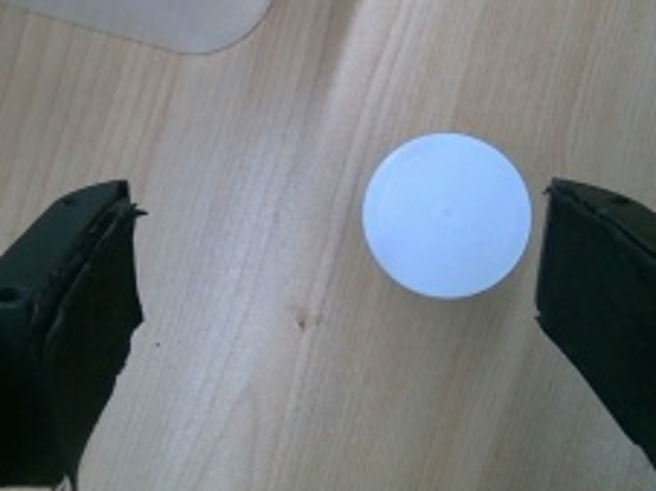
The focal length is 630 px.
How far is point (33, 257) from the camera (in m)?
0.077
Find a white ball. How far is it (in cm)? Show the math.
Position in the image: (445, 204)
Endpoints: (364, 216), (529, 216)
Size in pixels = 529 - 364 = 165 px
Actual size ≈ 3.9 cm
Depth = focal length × actual size / size in pixels = 630 × 3.9 / 165 = 14.9 cm
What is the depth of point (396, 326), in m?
0.203
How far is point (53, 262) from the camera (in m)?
0.075
